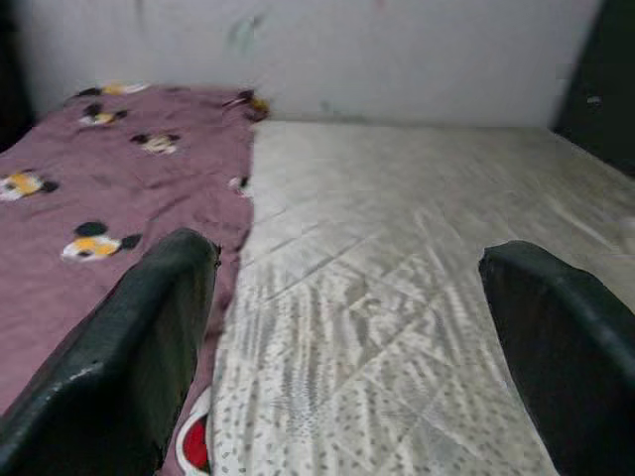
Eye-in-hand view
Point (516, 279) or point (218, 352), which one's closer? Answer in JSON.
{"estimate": "point (516, 279)"}
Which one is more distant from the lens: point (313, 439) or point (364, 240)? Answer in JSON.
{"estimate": "point (364, 240)"}
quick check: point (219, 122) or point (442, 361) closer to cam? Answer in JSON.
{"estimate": "point (442, 361)"}
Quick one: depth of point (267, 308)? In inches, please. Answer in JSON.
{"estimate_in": 25.7}
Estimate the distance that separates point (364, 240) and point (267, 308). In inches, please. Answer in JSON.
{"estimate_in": 10.7}
